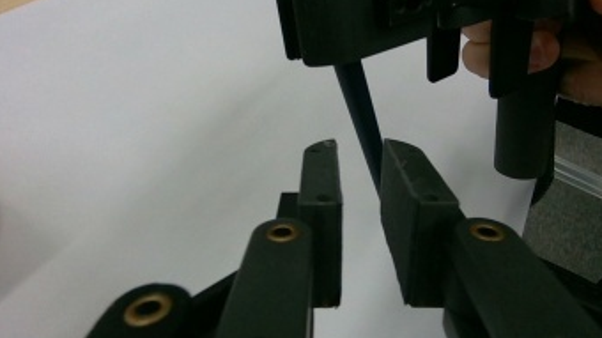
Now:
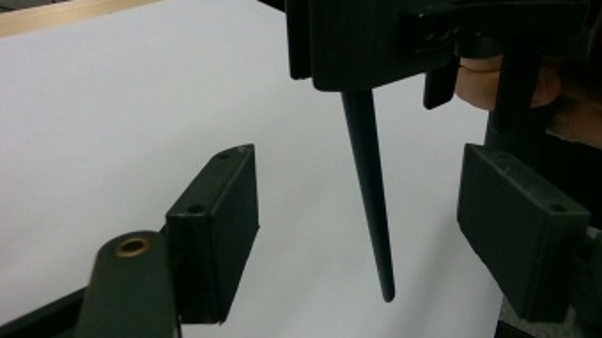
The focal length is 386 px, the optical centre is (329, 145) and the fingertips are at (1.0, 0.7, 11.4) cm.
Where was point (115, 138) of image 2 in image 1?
[141, 109]
